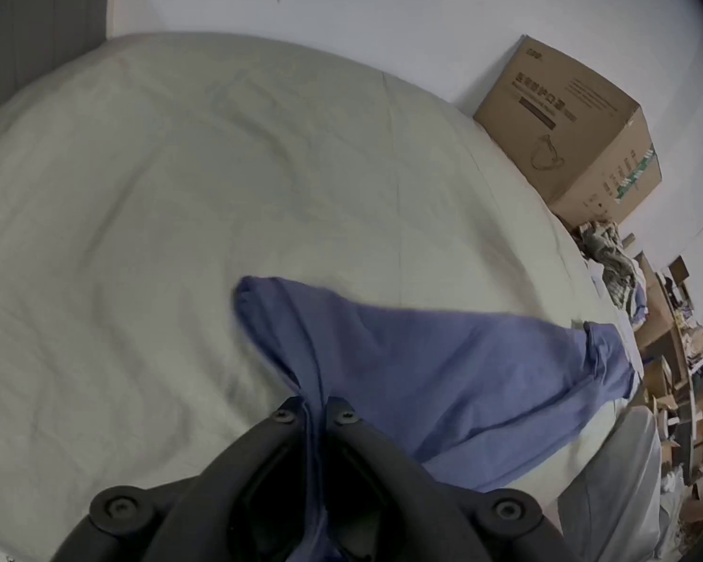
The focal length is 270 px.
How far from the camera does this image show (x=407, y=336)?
201 millimetres

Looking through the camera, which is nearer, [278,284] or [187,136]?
[278,284]

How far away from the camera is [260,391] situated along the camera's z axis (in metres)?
0.146

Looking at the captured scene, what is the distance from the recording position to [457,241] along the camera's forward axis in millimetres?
311

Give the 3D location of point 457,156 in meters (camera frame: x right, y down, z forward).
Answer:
(0.227, -0.255, 0.497)

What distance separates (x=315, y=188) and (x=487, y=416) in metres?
0.263

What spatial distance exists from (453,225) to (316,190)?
18.1 cm

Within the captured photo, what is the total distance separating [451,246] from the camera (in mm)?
299

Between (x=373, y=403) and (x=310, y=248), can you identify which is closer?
(x=373, y=403)

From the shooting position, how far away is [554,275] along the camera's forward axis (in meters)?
0.417

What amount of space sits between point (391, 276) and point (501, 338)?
133 millimetres

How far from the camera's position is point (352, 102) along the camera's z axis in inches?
17.36

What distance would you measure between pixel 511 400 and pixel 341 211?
0.243 m

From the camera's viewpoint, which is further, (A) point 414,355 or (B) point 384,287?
(B) point 384,287

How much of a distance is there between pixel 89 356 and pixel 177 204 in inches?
5.40

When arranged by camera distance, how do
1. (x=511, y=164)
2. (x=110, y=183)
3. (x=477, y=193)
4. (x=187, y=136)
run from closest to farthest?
(x=110, y=183) → (x=187, y=136) → (x=477, y=193) → (x=511, y=164)

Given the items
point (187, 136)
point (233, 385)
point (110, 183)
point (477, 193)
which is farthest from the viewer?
point (477, 193)

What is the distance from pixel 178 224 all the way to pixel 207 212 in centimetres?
2.6

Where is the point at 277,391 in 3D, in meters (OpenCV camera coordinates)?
(-0.044, 0.067, 0.150)

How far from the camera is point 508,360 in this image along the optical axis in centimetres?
23.2

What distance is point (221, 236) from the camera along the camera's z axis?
0.187 metres

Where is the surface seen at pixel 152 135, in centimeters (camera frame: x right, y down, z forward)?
(-21.1, -16.2, 20.9)

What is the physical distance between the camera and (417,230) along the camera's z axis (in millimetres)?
286
